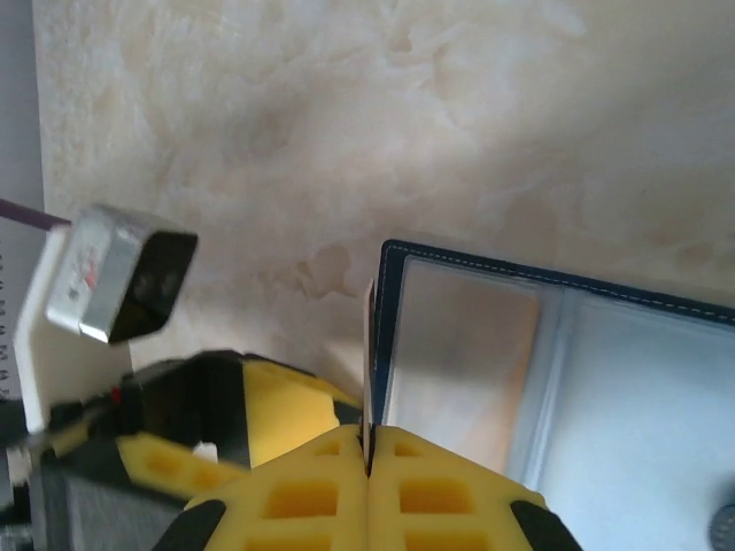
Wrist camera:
Q1. From where this photo was taken, how far away is the point at (177, 411) (inches)?
A1. 7.4

Q2. What's the depth of the point at (335, 401) in this frame (inches)?
A2. 8.1

Q3. Which is at less depth: the point at (194, 91) or the point at (303, 245)?
A3. point at (303, 245)

Q4. Is the point at (6, 379) nearer to the point the photo was taken from than the point at (527, 277)? True or false?
A4. false

Q5. What's the distance from my viewpoint to the point at (554, 449) (inches)?
A5. 6.2

